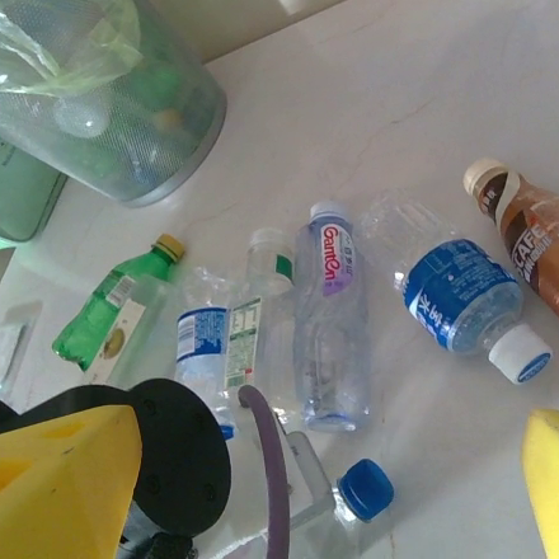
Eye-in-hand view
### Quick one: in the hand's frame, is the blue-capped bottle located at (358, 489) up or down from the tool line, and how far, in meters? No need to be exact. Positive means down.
+0.19

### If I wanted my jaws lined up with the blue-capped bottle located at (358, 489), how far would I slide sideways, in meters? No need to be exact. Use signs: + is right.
+0.02

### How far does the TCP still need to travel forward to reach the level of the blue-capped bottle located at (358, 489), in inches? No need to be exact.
5

